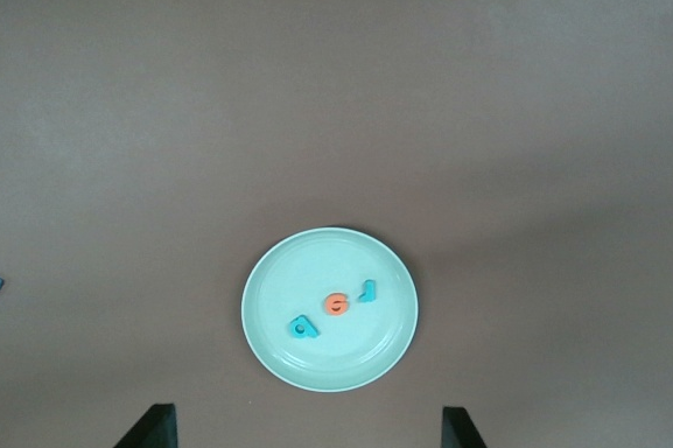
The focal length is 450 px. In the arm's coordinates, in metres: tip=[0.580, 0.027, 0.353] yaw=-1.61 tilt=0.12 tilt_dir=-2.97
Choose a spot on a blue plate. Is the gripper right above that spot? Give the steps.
Blue plate: pixel (329, 298)
Spot straight below the gripper: (322, 235)
Error right in the image ≈ 0.006 m
Error up in the image ≈ -0.075 m
Image right, in the arm's axes = (cos(yaw), sin(yaw)) = (cos(-1.61), sin(-1.61)) = (-0.039, -0.999)
Image up, in the arm's axes = (-sin(yaw), cos(yaw)) = (0.999, -0.039)
Move = error right · image right + error up · image up = 0.006 · (-0.039, -0.999) + (-0.075) · (0.999, -0.039) = (-0.075, -0.003) m
New position = tip + move = (0.580, 0.027) + (-0.075, -0.003) = (0.505, 0.024) m
Distance to move = √((-0.075)² + (-0.003)²) = 0.075 m
Lined up (within 0.02 m)? 0.075 ≥ 0.02, so no
